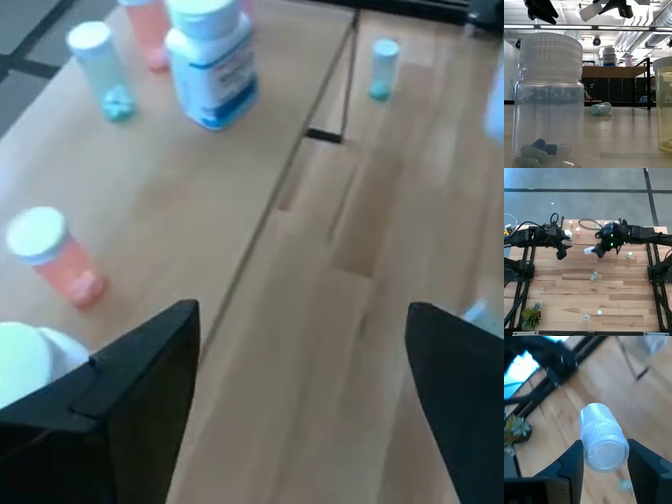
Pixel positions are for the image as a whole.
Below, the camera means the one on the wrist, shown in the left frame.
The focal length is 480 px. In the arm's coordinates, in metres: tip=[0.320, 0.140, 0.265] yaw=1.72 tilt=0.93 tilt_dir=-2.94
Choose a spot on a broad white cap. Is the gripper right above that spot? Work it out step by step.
Broad white cap: pixel (7, 370)
Spot straight below the gripper: (311, 480)
Gap right in the image ~ -0.101 m
Gap up in the image ~ 0.006 m
Image right, in the arm's axes = (cos(yaw), sin(yaw)) = (cos(1.72), sin(1.72)) = (-0.149, 0.989)
Image up, in the arm's axes = (-sin(yaw), cos(yaw)) = (-0.989, -0.149)
Move = gap right * image right + gap up * image up = -0.101 * (-0.149, 0.989) + 0.006 * (-0.989, -0.149) = (0.009, -0.101) m
Goal = tip + move = (0.320, 0.140) + (0.009, -0.101) = (0.329, 0.039) m
Distance to move = sqrt(0.009**2 + (-0.101)**2) = 0.101 m
Lined up (within 0.02 m)? 0.101 >= 0.02, so no
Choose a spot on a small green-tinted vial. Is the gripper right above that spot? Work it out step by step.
Small green-tinted vial: pixel (101, 70)
Spot straight below the gripper: (311, 480)
Gap right in the image ~ -0.124 m
Gap up in the image ~ 0.212 m
Image right, in the arm's axes = (cos(yaw), sin(yaw)) = (cos(1.72), sin(1.72)) = (-0.149, 0.989)
Image up, in the arm's axes = (-sin(yaw), cos(yaw)) = (-0.989, -0.149)
Move = gap right * image right + gap up * image up = -0.124 * (-0.149, 0.989) + 0.212 * (-0.989, -0.149) = (-0.191, -0.154) m
Goal = tip + move = (0.320, 0.140) + (-0.191, -0.154) = (0.129, -0.014) m
Distance to move = sqrt((-0.191)**2 + (-0.154)**2) = 0.245 m
Lined up (within 0.02 m)? 0.245 >= 0.02, so no
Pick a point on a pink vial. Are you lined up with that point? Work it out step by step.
Pink vial: pixel (144, 13)
Spot straight below the gripper: (311, 480)
Gap right in the image ~ -0.101 m
Gap up in the image ~ 0.259 m
Image right, in the arm's axes = (cos(yaw), sin(yaw)) = (cos(1.72), sin(1.72)) = (-0.149, 0.989)
Image up, in the arm's axes = (-sin(yaw), cos(yaw)) = (-0.989, -0.149)
Move = gap right * image right + gap up * image up = -0.101 * (-0.149, 0.989) + 0.259 * (-0.989, -0.149) = (-0.241, -0.138) m
Goal = tip + move = (0.320, 0.140) + (-0.241, -0.138) = (0.079, 0.002) m
Distance to move = sqrt((-0.241)**2 + (-0.138)**2) = 0.278 m
Lined up (within 0.02 m)? 0.278 >= 0.02, so no
